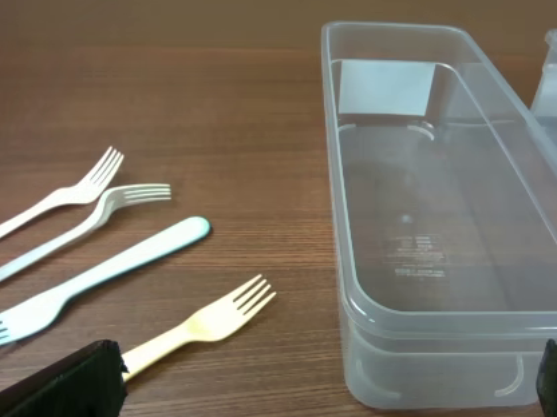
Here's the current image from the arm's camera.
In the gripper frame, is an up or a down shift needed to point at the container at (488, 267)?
Down
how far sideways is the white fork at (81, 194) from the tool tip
198 mm to the left
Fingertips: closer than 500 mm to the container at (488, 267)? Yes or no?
Yes
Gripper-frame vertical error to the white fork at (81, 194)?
66 mm down
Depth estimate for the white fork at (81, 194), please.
Roughly 337 mm
